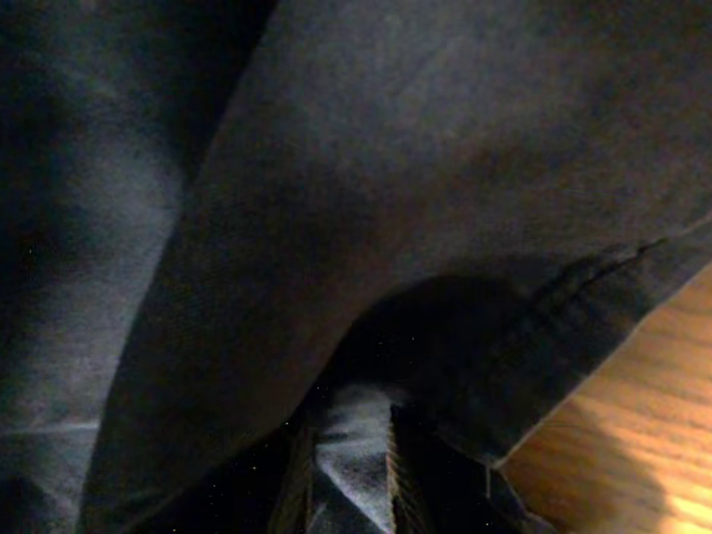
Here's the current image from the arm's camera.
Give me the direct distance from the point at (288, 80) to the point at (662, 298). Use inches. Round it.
Just about 3 in.

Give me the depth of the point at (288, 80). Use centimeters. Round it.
The camera is 7 cm from the point at (288, 80).

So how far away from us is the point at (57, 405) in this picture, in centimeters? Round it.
10 cm, roughly.

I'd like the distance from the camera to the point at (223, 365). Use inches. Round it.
3 in from the camera.

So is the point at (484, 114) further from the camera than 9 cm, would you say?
No.

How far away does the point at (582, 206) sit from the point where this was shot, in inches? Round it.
Estimated at 3 in.

